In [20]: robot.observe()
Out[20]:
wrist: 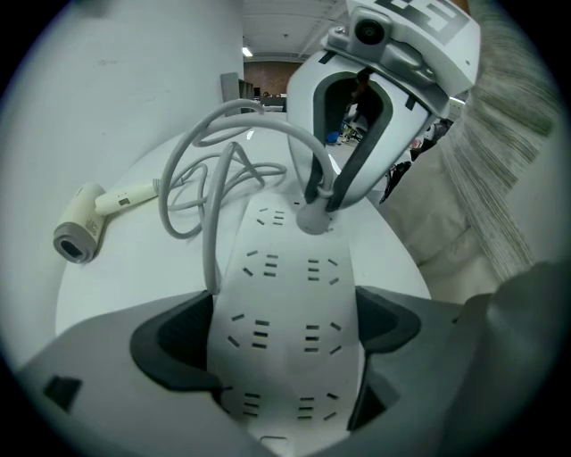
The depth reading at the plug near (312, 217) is 11 cm.
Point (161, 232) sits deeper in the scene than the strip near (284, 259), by 3 cm.
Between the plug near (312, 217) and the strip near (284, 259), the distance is 4 cm.
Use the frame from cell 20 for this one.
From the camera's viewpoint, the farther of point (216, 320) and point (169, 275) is point (169, 275).
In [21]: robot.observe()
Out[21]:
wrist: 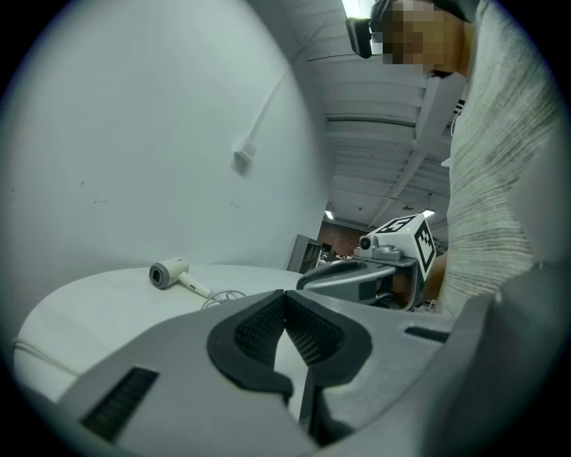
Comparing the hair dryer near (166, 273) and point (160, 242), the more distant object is point (160, 242).
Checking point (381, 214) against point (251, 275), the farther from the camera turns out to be point (381, 214).
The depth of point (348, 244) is 466 cm.
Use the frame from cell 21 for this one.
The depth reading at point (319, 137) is 139 cm.
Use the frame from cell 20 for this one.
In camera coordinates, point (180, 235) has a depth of 11 cm.
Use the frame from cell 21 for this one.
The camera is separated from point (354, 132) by 137 cm.
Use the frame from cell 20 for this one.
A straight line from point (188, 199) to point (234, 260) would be 13 cm long.
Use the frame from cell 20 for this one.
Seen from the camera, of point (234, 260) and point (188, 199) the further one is point (188, 199).
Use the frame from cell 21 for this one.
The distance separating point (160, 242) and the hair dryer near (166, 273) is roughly 16 cm.
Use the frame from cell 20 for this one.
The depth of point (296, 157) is 7 cm.
